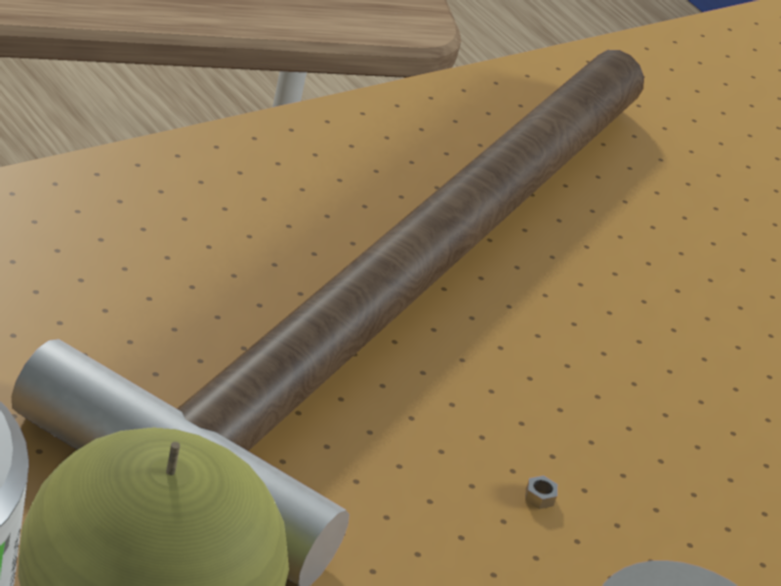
the nut at 542,486 depth value: 66.9 cm
greater camera distance (the point at 583,146, the hammer at 335,313): The point at 583,146
depth order the point at 61,539 vs the point at 90,434 - farther: The point at 90,434
the point at 499,422 camera range: 69.2 cm
the point at 325,517 depth: 60.3 cm
distance from the nut at 542,486 to the hammer at 335,313: 9.0 cm
